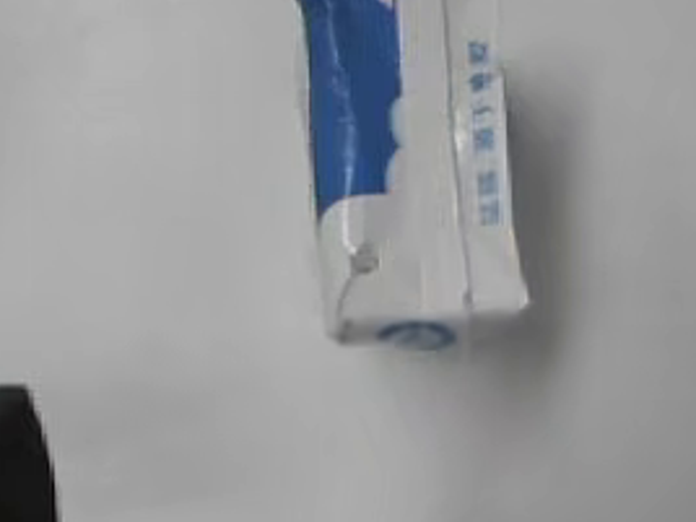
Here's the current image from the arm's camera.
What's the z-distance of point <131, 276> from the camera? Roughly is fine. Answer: Estimated at 31 centimeters.
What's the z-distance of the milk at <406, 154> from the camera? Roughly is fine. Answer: Estimated at 21 centimeters.
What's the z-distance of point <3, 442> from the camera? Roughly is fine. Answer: Estimated at 11 centimeters.
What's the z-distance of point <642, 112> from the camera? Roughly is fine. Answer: Estimated at 31 centimeters.
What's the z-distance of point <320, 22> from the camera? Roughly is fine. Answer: Estimated at 21 centimeters.
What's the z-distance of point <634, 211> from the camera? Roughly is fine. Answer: Estimated at 31 centimeters.
